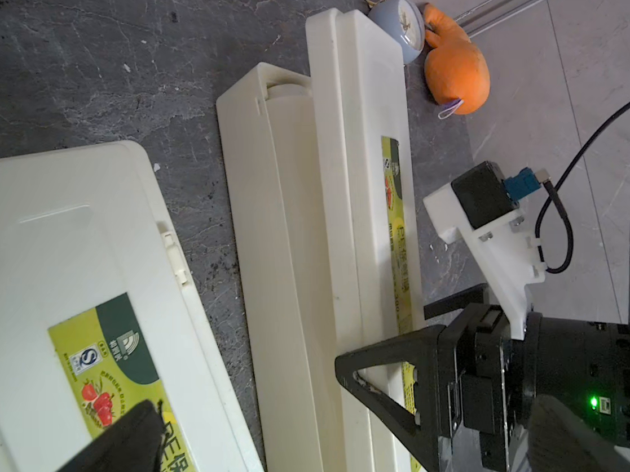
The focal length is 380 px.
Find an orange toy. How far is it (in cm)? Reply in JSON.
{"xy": [457, 74], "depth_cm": 60.3}
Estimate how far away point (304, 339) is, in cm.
26.0
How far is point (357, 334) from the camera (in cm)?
22.2
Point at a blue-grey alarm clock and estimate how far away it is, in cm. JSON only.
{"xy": [393, 13], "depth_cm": 50.4}
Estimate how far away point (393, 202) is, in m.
0.236
